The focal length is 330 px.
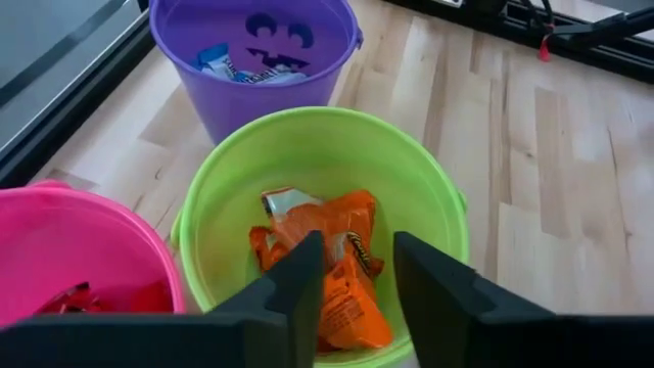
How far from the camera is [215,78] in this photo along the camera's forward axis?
0.665ft

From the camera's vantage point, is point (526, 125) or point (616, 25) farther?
point (616, 25)

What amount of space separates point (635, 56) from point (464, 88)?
0.941 feet

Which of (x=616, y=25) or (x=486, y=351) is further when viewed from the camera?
(x=616, y=25)

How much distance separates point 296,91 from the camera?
8.64 inches

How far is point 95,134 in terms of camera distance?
0.994 feet

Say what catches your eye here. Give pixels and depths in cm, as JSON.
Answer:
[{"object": "green cup", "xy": [410, 153], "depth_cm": 20.5}, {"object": "purple cup", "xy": [255, 97], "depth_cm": 21.5}, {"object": "pink cup", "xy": [61, 235], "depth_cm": 17.8}]

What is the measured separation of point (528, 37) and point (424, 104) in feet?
0.74

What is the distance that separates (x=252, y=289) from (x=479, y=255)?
0.913ft

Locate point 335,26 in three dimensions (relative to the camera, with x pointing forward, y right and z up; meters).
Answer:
(0.279, 0.005, 0.136)

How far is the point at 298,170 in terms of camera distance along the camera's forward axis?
0.795 ft

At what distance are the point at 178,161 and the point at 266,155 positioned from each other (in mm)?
131

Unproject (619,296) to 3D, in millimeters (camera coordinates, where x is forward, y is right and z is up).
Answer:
(295, 261, -99)

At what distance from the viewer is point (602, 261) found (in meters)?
0.31

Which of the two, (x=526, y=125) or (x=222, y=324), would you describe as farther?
(x=526, y=125)

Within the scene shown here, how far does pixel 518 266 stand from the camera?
11.71 inches

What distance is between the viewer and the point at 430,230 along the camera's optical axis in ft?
0.67

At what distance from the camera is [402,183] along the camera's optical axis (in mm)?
223
